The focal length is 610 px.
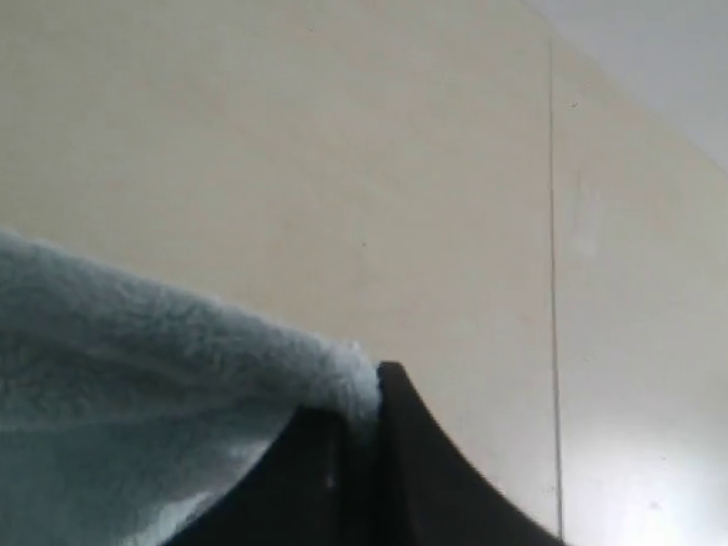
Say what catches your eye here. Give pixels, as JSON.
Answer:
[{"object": "towel", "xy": [115, 381]}]

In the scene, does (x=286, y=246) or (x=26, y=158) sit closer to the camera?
(x=26, y=158)

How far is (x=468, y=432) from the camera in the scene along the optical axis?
15.54 inches

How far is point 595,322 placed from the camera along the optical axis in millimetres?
516

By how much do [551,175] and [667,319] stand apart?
197 millimetres

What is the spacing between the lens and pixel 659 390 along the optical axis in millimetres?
558

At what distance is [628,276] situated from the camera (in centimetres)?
57.1

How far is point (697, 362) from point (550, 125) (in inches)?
11.13

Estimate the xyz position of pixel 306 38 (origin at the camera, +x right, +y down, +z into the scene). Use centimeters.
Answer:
(-3.6, -14.6, 37.7)

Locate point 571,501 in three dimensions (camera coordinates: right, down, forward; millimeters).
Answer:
(145, 160, 444)

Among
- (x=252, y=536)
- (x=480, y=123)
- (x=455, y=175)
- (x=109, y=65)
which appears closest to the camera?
(x=252, y=536)

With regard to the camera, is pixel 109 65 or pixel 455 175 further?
pixel 455 175

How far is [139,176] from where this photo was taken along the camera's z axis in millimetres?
290

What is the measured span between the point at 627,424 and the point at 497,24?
351mm

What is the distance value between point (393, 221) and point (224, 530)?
333 millimetres

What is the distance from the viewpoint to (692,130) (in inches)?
27.59

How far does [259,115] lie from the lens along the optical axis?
1.120ft

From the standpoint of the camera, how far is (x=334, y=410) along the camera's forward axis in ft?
0.32
